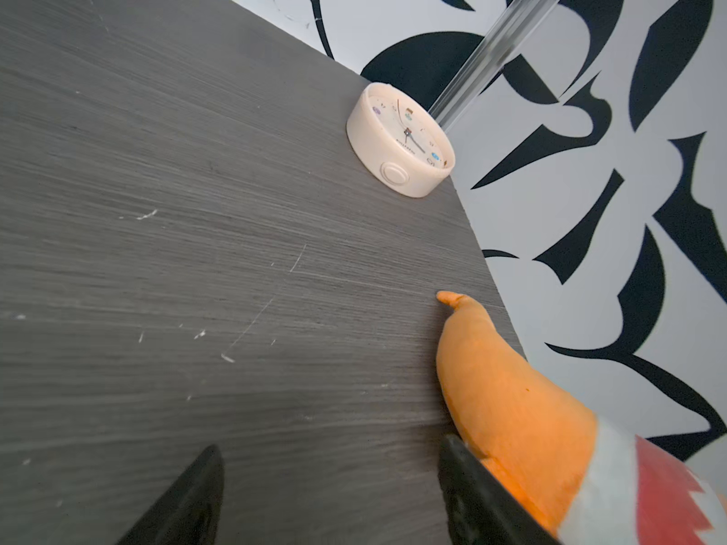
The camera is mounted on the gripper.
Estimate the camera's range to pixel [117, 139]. 6.8 inches.
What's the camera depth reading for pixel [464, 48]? 18.4 inches or so.
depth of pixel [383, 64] 18.1 inches from the camera.
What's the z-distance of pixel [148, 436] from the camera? That's 4.6 inches.
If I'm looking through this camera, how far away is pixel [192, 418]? Estimated at 5.0 inches.
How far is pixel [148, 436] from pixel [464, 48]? It's about 22.2 inches.
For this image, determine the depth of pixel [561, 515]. I'd say 5.5 inches.
